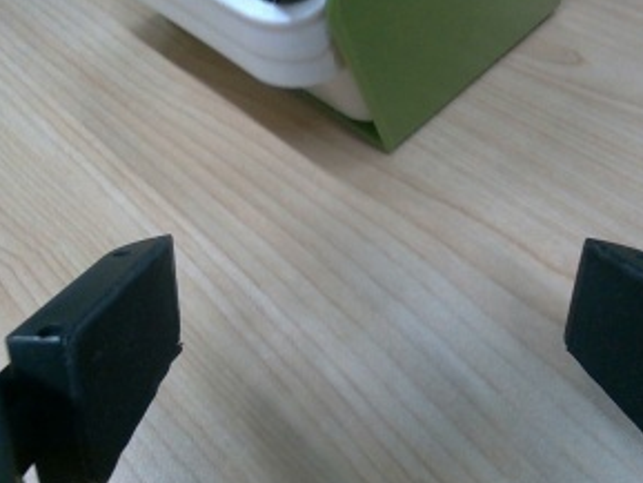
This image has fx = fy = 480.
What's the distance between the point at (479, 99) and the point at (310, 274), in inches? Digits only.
3.9
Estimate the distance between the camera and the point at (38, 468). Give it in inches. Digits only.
2.6
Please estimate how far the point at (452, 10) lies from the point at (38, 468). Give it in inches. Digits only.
5.7
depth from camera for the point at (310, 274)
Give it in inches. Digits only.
5.6
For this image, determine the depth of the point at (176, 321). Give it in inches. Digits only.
3.5
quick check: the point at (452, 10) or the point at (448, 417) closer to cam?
point at (448, 417)
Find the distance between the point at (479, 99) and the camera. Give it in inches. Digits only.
7.2
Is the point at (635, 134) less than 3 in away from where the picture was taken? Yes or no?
No.
